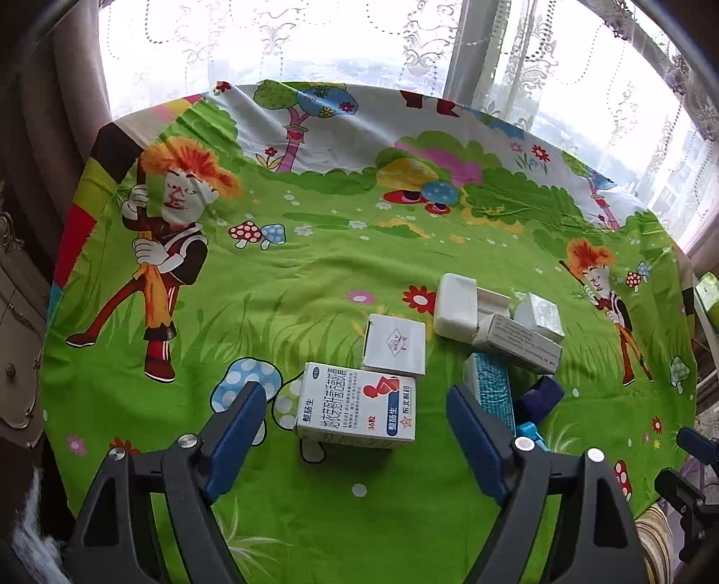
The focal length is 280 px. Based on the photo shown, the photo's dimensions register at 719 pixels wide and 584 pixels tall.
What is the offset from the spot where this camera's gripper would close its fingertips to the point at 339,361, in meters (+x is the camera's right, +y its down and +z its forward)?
(-0.012, 0.004, 0.075)

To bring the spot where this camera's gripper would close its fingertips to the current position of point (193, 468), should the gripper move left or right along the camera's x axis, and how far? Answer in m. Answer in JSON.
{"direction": "left", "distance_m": 0.047}

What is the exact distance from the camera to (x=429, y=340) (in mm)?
228

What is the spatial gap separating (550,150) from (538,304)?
407 mm

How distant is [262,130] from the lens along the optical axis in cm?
32.2

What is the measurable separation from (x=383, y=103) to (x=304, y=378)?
1.407ft

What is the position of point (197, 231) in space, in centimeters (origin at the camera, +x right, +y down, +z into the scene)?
(-16.5, -8.3, 24.9)

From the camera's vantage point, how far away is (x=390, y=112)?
35.8cm

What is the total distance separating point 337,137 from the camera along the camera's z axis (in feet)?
1.147

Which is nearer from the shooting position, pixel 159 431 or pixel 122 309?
pixel 159 431

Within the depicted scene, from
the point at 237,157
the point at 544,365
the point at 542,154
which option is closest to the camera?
the point at 544,365

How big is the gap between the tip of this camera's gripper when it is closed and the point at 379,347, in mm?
46

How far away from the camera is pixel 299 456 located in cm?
16.3

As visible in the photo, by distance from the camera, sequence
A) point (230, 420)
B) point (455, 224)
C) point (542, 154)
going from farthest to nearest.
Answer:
point (542, 154), point (455, 224), point (230, 420)

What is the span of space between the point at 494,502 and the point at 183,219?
37.6cm

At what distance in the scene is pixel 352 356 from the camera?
211mm

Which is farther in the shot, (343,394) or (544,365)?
(544,365)

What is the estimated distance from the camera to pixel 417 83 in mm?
363

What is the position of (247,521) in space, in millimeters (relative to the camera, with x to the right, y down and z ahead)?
(-69, 135, 129)

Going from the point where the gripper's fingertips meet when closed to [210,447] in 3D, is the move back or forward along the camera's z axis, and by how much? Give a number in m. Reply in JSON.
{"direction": "back", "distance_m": 0.062}

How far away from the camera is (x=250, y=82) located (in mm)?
331

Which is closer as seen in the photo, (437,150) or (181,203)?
(181,203)

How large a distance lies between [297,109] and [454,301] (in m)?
0.372

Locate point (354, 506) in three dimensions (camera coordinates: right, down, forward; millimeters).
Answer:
(0, 127, 147)

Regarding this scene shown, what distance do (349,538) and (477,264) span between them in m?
0.298

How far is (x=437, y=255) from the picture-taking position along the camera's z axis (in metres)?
0.295

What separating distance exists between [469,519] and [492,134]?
534 millimetres
